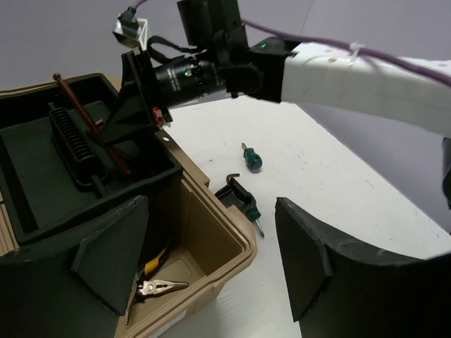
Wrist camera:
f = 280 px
sideways alignment to the black latch at 235,191 - right 2.7 cm
the black tray at 32,183 sideways correction - left 26.0 cm
the black tray at 32,183 forward distance from tips along the gripper's axis - 14.7 cm
the black latch at 235,191 offset from the fingertips along pointing direction - 16.3 cm
